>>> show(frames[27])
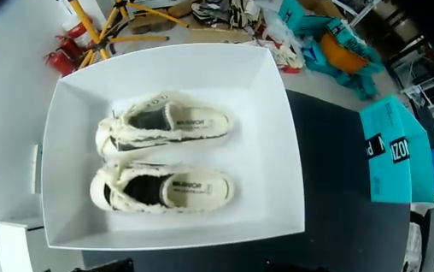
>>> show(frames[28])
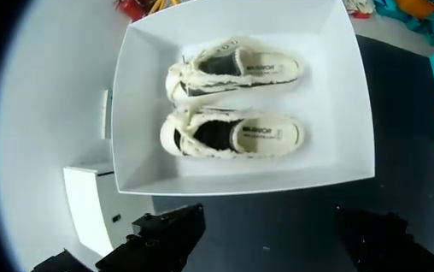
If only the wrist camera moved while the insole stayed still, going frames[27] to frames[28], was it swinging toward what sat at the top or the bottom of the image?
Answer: the bottom
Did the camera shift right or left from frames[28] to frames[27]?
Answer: right
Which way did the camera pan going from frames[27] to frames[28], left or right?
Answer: left
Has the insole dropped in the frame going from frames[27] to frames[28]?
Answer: no
